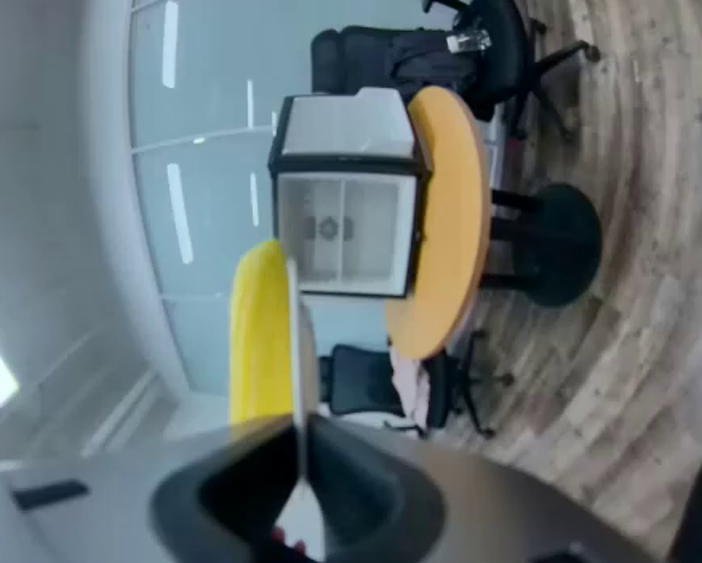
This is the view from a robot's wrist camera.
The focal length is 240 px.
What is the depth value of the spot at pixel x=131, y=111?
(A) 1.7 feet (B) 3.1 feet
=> B
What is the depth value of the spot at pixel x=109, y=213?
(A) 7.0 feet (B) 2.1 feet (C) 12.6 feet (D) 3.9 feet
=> D
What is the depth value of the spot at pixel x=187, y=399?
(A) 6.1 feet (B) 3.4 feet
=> A
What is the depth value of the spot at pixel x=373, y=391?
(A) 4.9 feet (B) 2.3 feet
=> A
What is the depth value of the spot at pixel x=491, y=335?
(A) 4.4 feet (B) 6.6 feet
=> A
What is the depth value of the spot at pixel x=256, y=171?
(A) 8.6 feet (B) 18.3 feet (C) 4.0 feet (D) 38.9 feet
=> C
